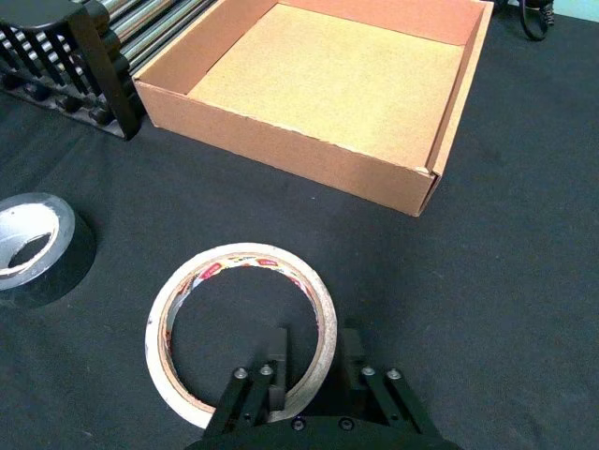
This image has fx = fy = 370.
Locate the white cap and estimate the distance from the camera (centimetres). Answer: This image doesn't seem to have a white cap in it.
Give me the depth of the spot at pixel 409,79. Answer: It's roughly 29.7 centimetres from the lens.
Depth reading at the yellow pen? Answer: No yellow pen in view, so I can't say.
